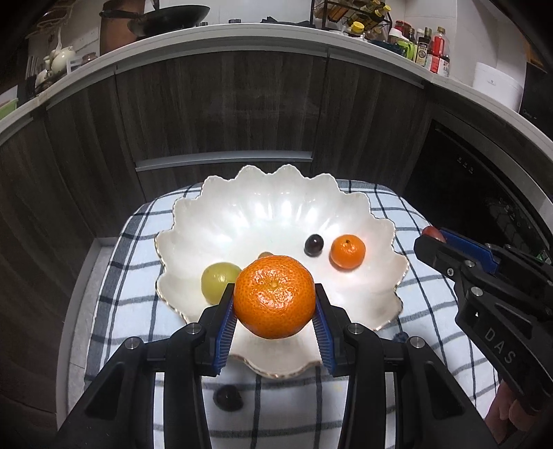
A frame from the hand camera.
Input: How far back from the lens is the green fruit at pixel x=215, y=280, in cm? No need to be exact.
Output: Close to 20 centimeters.
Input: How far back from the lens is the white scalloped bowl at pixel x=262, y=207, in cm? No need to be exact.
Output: Close to 32 centimeters.
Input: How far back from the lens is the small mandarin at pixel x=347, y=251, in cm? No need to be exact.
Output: Close to 25 centimeters.
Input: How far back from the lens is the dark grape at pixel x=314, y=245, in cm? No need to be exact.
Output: Close to 27 centimeters.
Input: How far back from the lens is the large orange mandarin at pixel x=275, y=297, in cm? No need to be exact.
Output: Close to 9 centimeters.
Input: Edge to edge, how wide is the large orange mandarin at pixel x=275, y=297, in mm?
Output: Something like 39 millimeters.
